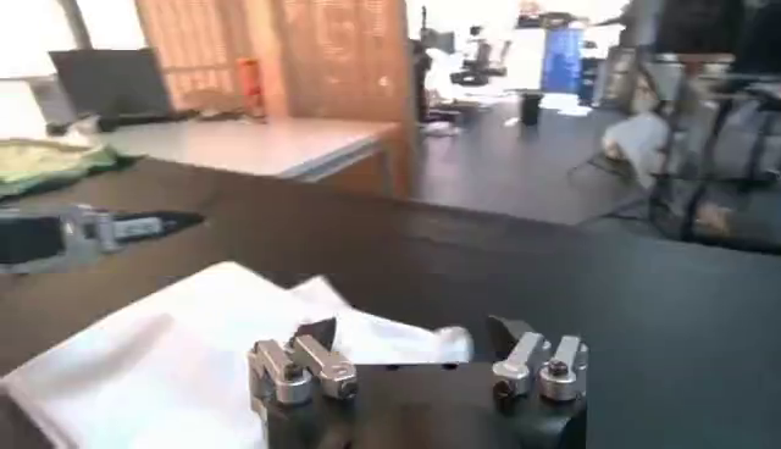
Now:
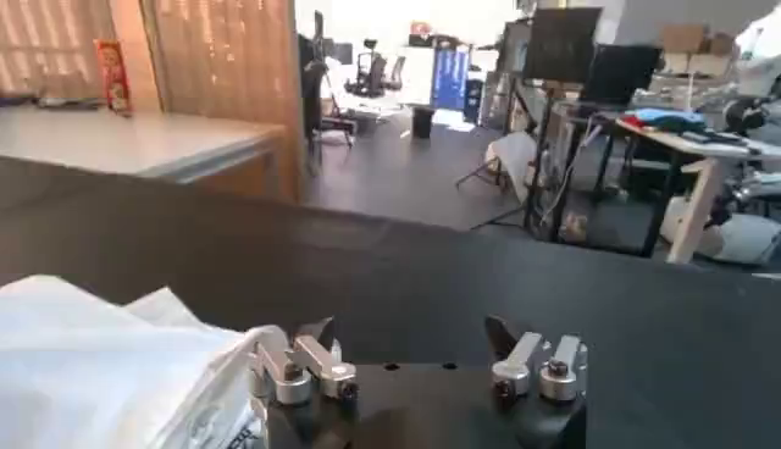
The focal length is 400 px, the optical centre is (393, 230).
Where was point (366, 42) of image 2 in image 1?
[473, 29]
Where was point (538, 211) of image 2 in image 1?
[667, 203]
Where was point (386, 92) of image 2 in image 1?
[492, 79]
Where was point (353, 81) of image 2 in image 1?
[458, 70]
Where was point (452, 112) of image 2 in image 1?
[564, 96]
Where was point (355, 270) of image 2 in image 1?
[474, 264]
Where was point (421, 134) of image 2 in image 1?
[528, 121]
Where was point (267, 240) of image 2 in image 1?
[391, 235]
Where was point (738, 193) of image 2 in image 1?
out of view
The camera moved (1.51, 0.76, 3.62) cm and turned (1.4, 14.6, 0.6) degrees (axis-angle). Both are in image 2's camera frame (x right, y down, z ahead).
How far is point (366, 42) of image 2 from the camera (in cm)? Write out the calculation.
In image 1: (473, 29)
Lens distortion: small
Without the rotation = (473, 29) rotated by (-1.4, -14.6, -0.6) degrees = (368, 44)
Shift in x = 368 - 366 = 2 px, too small to triangulate
Depth by eye ≈ 605.9 cm
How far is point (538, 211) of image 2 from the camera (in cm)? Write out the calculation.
In image 1: (667, 203)
Lens distortion: small
Without the rotation = (667, 203) rotated by (-1.4, -14.6, -0.6) degrees = (537, 214)
Shift in y = 214 - 211 = 3 px, too small to triangulate
Depth by eye ≈ 238.9 cm
